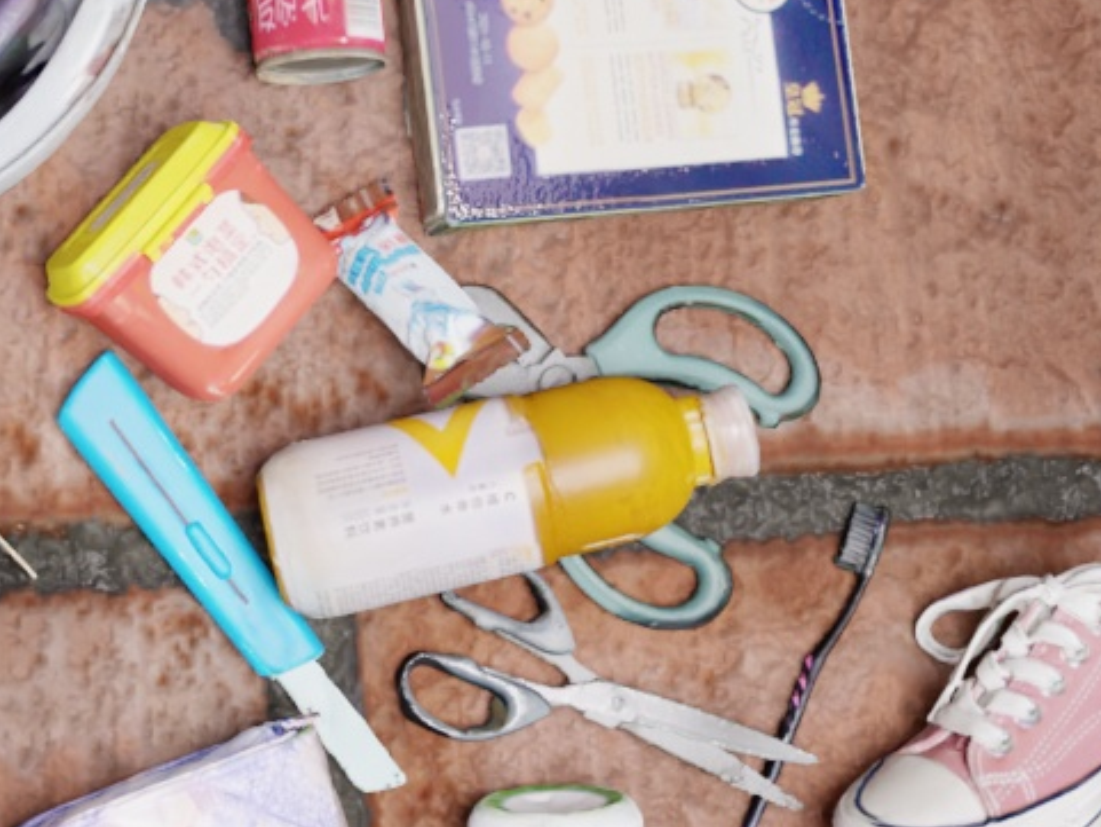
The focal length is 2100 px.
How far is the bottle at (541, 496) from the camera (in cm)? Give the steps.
Edge pixels: (269, 540), (756, 426)
Physical size across the view ~ 19.2 cm
Size in pixels = sqrt((756 - 269)**2 + (540 - 426)**2) = 500 px
Distance = focal length * physical size / size in pixels = 2100 * 19.2 / 500 = 80.6 cm
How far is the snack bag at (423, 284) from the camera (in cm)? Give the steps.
Edge pixels: (351, 193), (482, 381)
Physical size across the view ~ 8.9 cm
Size in pixels = sqrt((482 - 351)**2 + (381 - 193)**2) = 229 px
Distance = focal length * physical size / size in pixels = 2100 * 8.9 / 229 = 81.6 cm
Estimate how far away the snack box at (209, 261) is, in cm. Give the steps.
Edge pixels: (237, 124), (67, 313)
Physical size across the view ~ 9.6 cm
Size in pixels = sqrt((237 - 67)**2 + (313 - 124)**2) = 254 px
Distance = focal length * physical size / size in pixels = 2100 * 9.6 / 254 = 79.4 cm
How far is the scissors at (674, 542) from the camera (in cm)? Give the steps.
Edge pixels: (469, 391), (818, 391)
Physical size across the view ~ 14.2 cm
Size in pixels = 818 - 469 = 349 px
Distance = focal length * physical size / size in pixels = 2100 * 14.2 / 349 = 85.4 cm
